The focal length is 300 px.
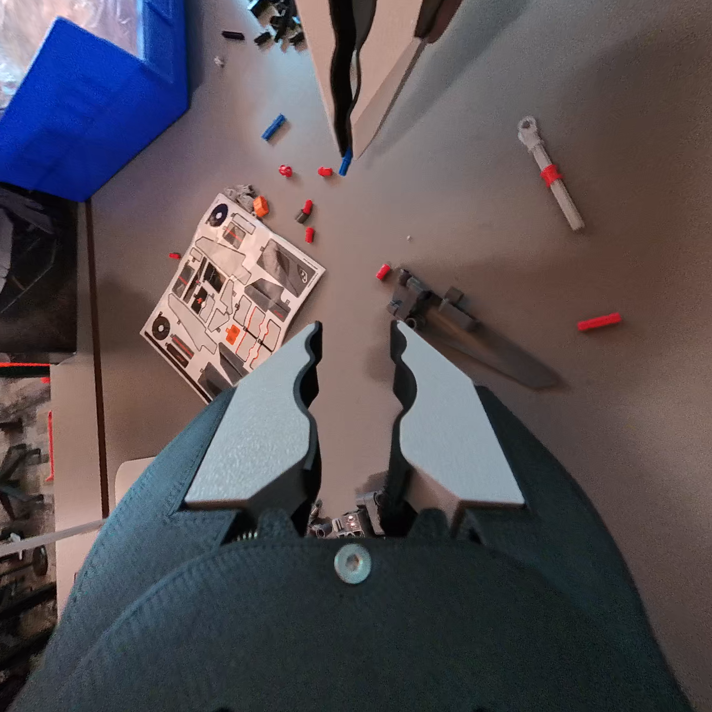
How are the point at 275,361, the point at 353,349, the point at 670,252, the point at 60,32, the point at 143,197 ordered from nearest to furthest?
the point at 275,361 → the point at 670,252 → the point at 353,349 → the point at 60,32 → the point at 143,197

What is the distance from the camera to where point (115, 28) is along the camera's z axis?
0.279m

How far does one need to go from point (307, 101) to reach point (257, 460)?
276mm

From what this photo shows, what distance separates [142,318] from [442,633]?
1.320 feet

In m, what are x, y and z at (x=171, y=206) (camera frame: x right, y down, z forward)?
(-0.198, -0.161, 0.321)

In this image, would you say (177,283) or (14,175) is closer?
(177,283)

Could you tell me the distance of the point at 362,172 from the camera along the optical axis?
0.205m

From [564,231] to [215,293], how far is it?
0.257m

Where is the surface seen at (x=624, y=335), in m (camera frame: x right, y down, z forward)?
(0.120, -0.009, 0.134)

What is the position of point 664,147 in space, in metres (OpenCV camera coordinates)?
(0.134, -0.091, 0.130)

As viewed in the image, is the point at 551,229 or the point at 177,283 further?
the point at 177,283

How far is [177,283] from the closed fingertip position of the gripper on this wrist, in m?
0.229

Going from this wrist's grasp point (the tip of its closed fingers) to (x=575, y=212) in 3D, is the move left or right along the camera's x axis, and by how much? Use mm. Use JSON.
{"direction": "right", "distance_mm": 103}

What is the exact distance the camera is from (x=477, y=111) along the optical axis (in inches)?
6.67

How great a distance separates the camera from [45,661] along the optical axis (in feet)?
0.140

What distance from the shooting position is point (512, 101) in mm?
161

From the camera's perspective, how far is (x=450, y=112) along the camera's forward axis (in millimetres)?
177

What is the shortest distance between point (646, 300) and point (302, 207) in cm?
21.7

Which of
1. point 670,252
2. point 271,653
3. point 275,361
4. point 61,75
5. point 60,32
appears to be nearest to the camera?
point 271,653

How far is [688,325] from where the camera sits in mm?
124

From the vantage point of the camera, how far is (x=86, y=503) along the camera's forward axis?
0.392 meters

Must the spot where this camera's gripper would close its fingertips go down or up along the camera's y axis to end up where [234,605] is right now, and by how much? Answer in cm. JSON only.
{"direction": "down", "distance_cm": 5.3}

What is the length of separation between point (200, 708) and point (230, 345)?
24.4cm

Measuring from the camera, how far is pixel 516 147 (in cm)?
15.9

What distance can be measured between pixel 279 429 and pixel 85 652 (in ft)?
0.153

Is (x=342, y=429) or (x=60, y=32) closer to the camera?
(x=342, y=429)

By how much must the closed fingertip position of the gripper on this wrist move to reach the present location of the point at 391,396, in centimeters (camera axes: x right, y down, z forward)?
(2.2, 4.1, 3.7)
